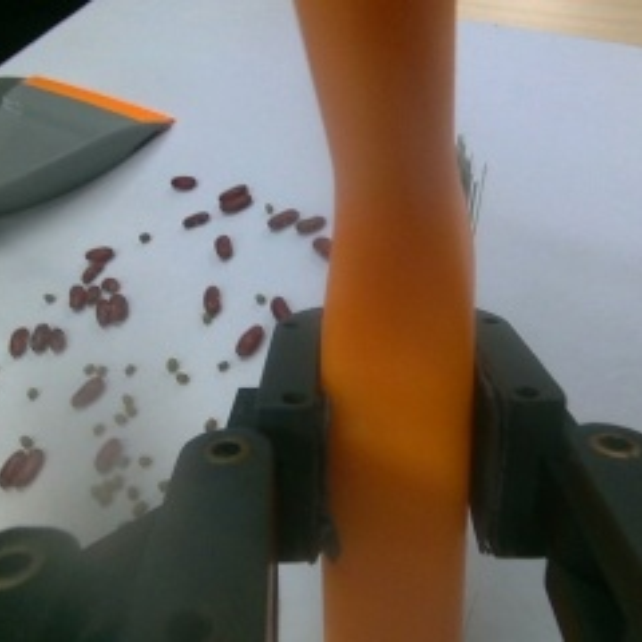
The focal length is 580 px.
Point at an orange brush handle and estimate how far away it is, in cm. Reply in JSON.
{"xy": [397, 327], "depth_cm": 8.0}
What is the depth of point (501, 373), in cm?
8.2
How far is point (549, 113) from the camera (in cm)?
30.0
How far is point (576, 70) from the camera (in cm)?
31.5
